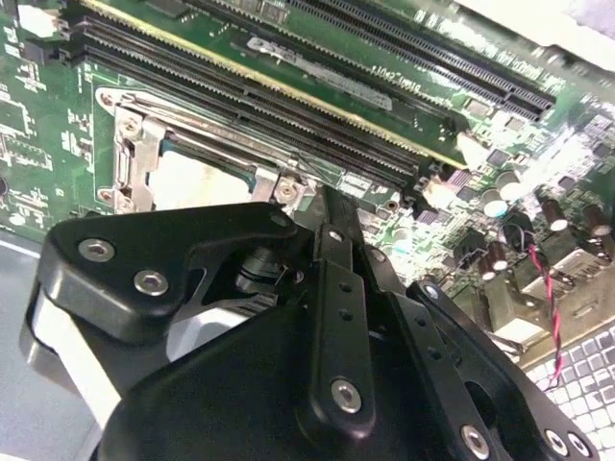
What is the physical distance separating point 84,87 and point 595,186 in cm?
20.7

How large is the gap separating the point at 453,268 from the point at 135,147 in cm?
15.7

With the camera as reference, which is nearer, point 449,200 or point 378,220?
point 449,200

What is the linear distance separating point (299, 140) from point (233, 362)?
101mm

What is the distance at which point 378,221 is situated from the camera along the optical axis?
0.18 metres

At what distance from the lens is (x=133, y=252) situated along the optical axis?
0.08 metres

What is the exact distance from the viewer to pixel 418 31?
113mm

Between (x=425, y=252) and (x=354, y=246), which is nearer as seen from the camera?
(x=354, y=246)

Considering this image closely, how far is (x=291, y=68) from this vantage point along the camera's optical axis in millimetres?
114

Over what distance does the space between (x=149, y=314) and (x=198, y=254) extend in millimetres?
24

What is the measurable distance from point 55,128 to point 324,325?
0.16m

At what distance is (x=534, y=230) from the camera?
0.16m

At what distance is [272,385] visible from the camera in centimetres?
6.9

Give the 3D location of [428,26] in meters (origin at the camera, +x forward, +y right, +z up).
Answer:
(0.119, 0.038, 0.063)

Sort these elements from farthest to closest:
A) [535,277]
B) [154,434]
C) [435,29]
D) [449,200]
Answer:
1. [535,277]
2. [449,200]
3. [435,29]
4. [154,434]

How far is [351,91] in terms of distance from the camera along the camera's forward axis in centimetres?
11.6

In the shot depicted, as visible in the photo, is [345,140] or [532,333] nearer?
[345,140]

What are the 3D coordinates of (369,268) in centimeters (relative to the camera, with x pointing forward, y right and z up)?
(11.9, 2.0, -1.3)

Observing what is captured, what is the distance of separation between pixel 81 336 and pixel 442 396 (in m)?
0.07

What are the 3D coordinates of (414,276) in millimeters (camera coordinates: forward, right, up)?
(196, 56, -25)

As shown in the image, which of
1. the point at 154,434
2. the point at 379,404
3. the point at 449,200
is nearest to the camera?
the point at 154,434

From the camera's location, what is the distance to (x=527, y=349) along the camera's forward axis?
0.17 metres

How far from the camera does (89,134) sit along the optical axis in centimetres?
16.9
